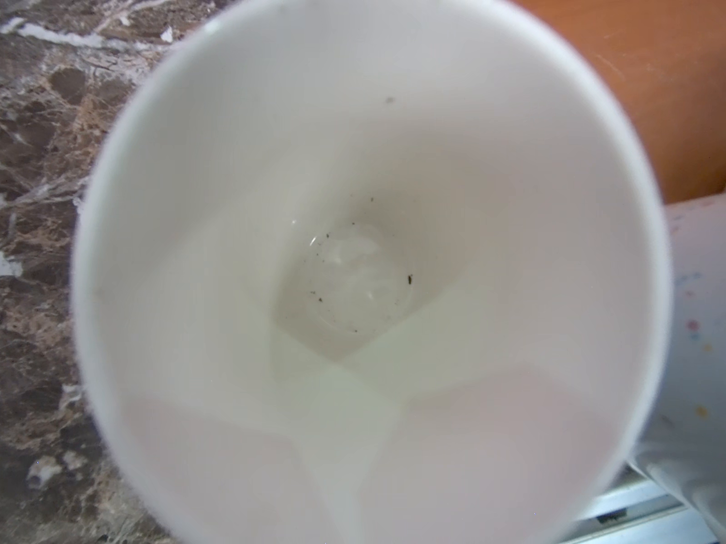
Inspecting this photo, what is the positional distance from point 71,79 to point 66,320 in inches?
4.25

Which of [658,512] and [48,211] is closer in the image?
[48,211]

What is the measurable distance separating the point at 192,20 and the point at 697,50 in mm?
248

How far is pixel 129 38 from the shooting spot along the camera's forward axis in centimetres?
14.2

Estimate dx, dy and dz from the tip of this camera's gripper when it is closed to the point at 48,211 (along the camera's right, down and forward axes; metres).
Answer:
(-0.146, -0.078, 0.046)

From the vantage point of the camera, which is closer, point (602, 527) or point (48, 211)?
point (48, 211)

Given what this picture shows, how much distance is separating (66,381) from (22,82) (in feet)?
0.443

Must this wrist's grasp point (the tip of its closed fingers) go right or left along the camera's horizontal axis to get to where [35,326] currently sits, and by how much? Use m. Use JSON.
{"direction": "left", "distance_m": 0.153}

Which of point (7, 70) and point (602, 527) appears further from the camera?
point (602, 527)

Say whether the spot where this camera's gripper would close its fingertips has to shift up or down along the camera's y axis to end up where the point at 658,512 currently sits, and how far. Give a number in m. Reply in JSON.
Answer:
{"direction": "down", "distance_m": 0.065}

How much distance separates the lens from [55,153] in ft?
0.459

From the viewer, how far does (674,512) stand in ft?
0.534

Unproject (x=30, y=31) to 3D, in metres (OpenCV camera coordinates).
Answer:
(-0.158, -0.107, 0.139)

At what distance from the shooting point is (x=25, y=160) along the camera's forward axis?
0.139 m

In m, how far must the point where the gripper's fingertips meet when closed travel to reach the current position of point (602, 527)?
0.160

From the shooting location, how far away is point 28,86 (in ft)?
0.455

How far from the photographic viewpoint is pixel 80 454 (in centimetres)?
14.2

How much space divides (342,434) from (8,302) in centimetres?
17.8

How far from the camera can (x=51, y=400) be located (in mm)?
141

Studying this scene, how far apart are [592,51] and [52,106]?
0.861ft

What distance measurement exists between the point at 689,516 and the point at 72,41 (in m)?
0.378

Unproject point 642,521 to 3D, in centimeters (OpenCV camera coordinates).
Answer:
(14.4, 12.0, 16.2)

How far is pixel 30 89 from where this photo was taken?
13.9 cm

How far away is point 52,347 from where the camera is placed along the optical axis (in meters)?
0.141

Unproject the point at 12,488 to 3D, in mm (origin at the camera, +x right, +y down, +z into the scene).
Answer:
(-169, 98, 140)
